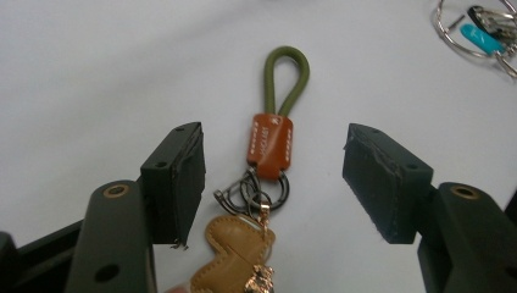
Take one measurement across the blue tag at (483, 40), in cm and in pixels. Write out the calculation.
True size ≈ 4.1 cm
Endpoints: (463, 26), (497, 51)
Size in the image = √((497 − 463)² + (51 − 26)²) = 42 px
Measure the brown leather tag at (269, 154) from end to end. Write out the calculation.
True size ≈ 4.0 cm
Endpoints: (266, 179), (274, 114)
Size in the image = √((274 − 266)² + (179 − 114)²) = 65 px
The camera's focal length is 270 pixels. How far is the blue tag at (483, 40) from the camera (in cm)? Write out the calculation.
Distance from the camera = focal length × true size ÷ size in the image = 270 × 4.1 ÷ 42 = 26.4 cm
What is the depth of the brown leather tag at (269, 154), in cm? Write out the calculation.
Distance from the camera = focal length × true size ÷ size in the image = 270 × 4.0 ÷ 65 = 16.6 cm
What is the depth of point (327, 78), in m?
0.202
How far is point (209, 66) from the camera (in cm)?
18.0
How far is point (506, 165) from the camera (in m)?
0.212
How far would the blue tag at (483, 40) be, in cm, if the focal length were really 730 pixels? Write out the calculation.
Distance from the camera = focal length × true size ÷ size in the image = 730 × 4.1 ÷ 42 = 71.3 cm
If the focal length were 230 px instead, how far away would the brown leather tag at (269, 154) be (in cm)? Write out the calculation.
Distance from the camera = focal length × true size ÷ size in the image = 230 × 4.0 ÷ 65 = 14.2 cm
